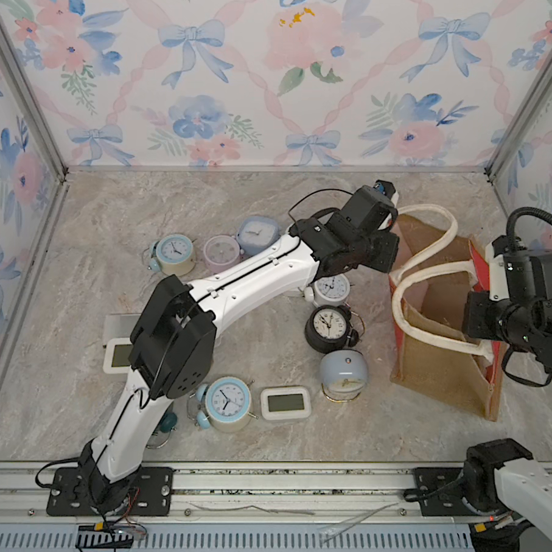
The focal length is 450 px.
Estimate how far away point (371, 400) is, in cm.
86.1
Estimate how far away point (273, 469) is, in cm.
79.0
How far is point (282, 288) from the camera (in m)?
0.598
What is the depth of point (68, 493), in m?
0.751
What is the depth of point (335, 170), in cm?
124.4
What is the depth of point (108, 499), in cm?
65.2
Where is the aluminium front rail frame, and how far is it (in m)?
(225, 496), 0.764 m
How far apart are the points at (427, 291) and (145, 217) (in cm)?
68.2
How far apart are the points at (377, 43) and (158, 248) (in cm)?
66.2
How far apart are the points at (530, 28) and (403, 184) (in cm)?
44.0
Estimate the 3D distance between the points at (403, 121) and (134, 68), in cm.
67.2
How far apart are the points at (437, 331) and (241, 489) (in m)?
0.426
